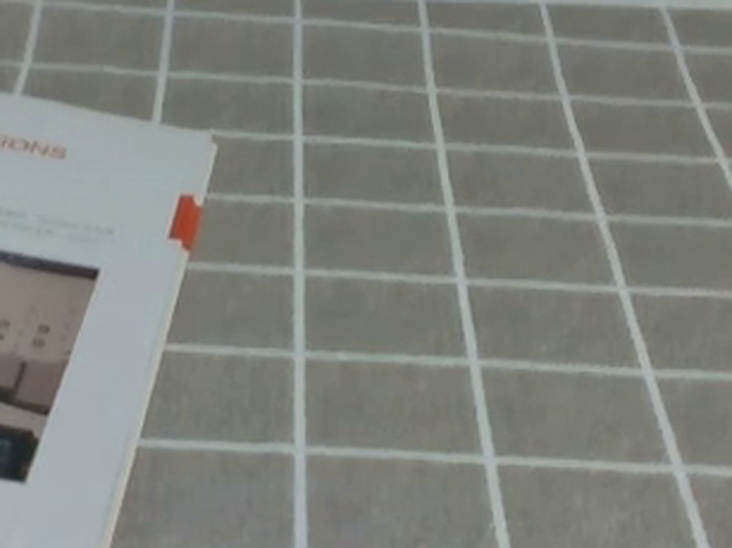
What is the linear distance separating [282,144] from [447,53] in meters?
0.099

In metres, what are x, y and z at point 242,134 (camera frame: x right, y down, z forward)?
(-0.042, -0.048, 0.496)

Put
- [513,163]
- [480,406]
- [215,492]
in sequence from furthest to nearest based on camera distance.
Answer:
[513,163]
[480,406]
[215,492]

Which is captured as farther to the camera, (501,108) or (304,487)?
(501,108)

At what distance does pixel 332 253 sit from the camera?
44.4 cm

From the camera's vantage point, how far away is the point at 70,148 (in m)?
0.471

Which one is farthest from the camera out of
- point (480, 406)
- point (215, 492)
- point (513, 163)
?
point (513, 163)

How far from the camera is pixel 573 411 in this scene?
0.395m

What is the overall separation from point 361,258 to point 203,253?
0.158 ft

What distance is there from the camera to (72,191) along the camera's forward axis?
451 millimetres

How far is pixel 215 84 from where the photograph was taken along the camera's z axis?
52.3 cm

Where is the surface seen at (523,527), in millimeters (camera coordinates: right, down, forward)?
(39, 63, 355)

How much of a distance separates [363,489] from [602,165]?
19.2cm

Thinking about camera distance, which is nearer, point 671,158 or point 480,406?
point 480,406

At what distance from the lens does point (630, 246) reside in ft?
1.533

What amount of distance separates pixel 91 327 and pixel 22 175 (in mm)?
81

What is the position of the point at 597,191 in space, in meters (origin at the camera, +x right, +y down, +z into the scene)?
(0.077, -0.027, 0.492)

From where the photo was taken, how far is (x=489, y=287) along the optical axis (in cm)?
43.9

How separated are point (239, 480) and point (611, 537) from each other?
9.3 centimetres

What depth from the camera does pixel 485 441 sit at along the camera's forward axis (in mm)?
379

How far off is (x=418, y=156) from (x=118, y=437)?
0.178 meters

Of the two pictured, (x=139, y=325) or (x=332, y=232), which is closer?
(x=139, y=325)

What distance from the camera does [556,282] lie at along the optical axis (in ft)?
1.463
